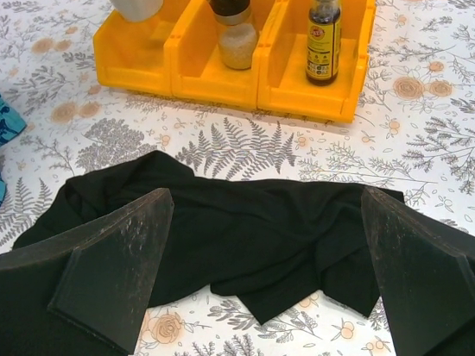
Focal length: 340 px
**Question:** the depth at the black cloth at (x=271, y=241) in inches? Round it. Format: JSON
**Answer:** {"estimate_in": 14}

